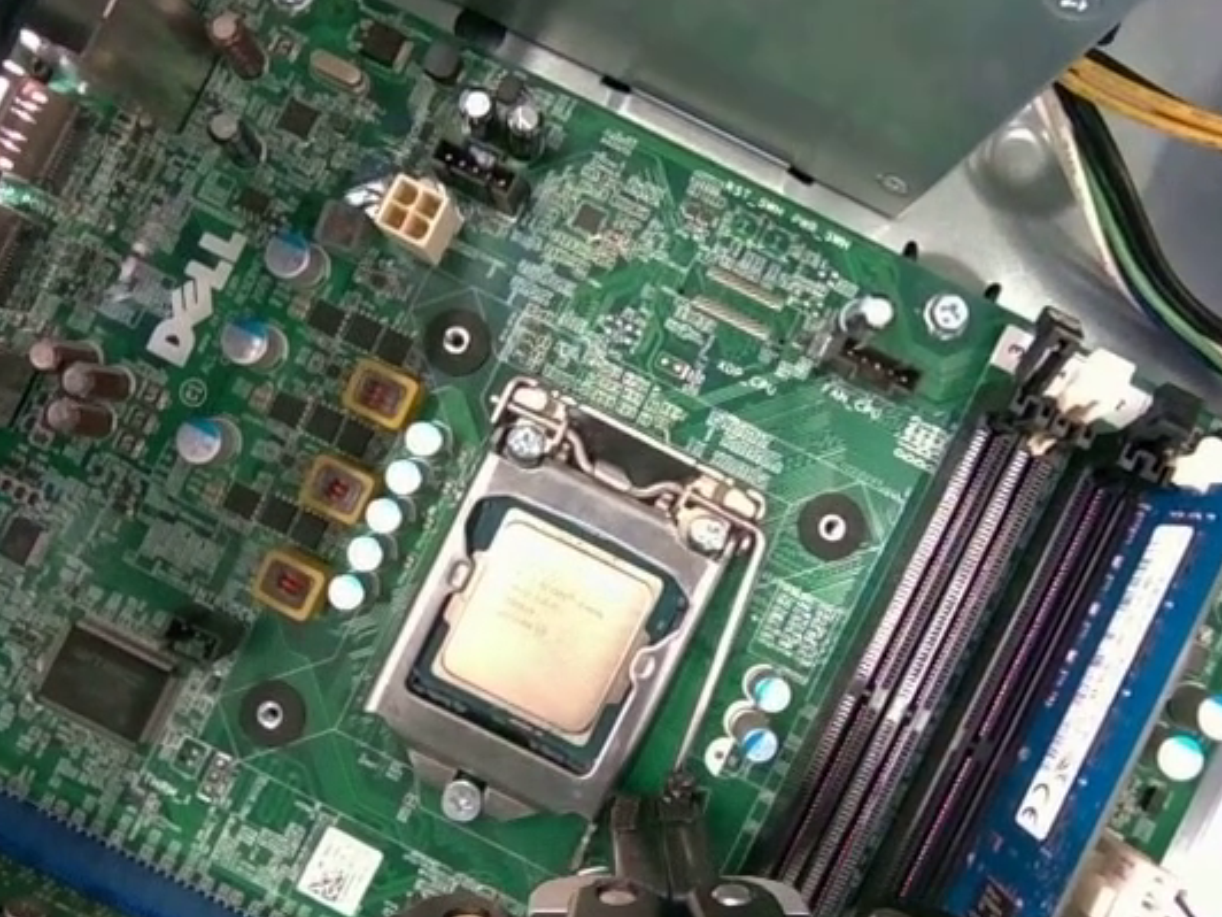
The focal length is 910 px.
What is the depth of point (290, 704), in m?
0.163
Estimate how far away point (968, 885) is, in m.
0.151
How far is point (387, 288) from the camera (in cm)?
16.5
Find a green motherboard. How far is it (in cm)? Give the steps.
Position in the image: (653, 286)
Edge pixels: (198, 887), (588, 103)
Apparent size = √((588 - 198)² + (887 - 103)²) = 876 px
Real size ≈ 15.9 cm
Distance from the camera = focal length × real size / apparent size = 910 × 15.9 / 876 = 16.5 cm
